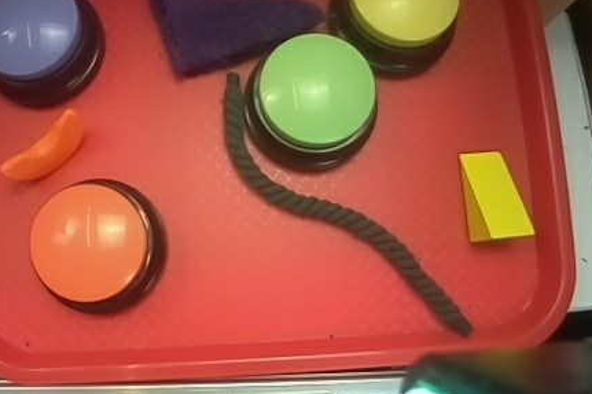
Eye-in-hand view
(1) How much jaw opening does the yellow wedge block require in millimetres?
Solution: 36mm
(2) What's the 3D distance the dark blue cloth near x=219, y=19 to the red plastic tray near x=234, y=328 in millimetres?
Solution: 211mm
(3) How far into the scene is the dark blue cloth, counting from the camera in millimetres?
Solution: 305mm
